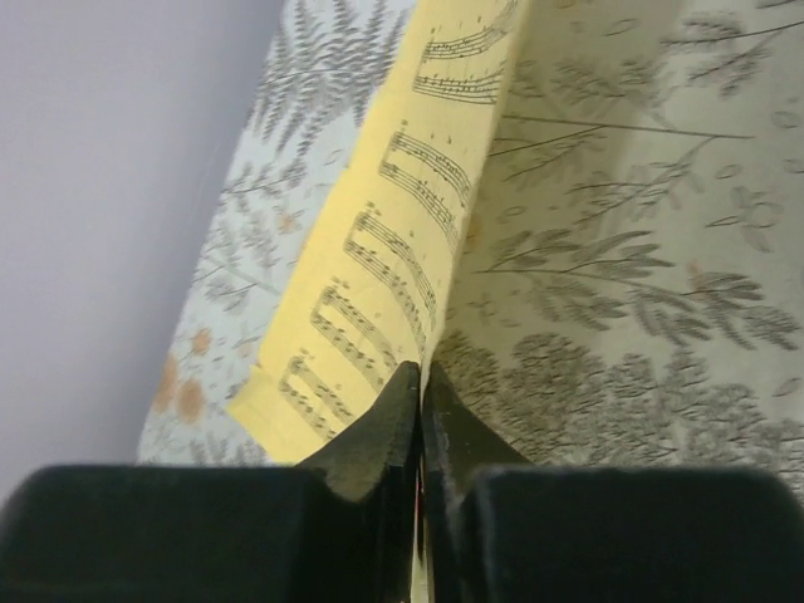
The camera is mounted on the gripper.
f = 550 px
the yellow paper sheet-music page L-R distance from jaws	3 cm left
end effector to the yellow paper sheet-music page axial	8 cm
